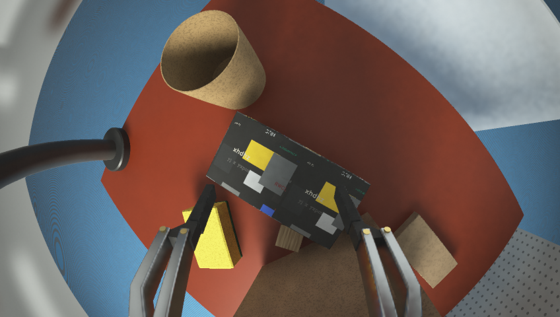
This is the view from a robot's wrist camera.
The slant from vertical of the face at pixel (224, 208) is 0°.
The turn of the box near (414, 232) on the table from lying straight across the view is 43°.
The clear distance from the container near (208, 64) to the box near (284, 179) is 2.3 centimeters.
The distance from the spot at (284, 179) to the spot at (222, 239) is 13.3 centimeters.
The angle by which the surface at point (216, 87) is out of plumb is 1°.
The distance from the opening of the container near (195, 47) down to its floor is 11.0 centimeters.
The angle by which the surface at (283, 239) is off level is 0°.
